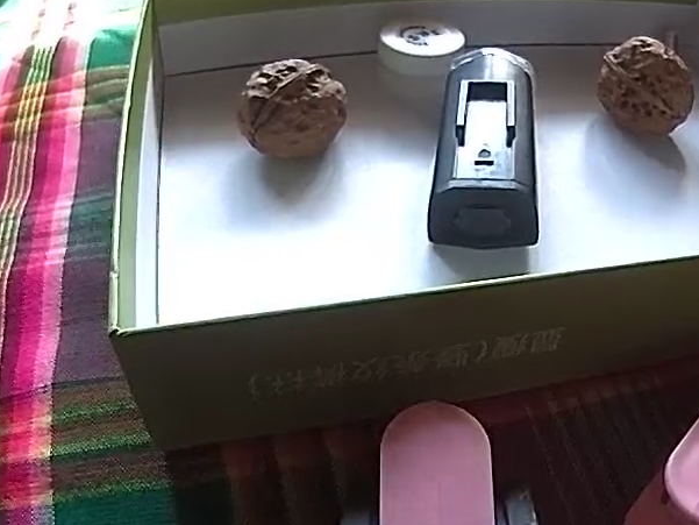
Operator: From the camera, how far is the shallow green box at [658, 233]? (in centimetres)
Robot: Roughly 18.8 cm.
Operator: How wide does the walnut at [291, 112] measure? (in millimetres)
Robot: Roughly 29 mm.
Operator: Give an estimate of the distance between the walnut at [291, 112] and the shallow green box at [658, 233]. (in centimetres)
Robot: Roughly 10.3 cm.
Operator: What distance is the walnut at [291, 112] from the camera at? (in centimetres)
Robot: Roughly 17.7 cm.
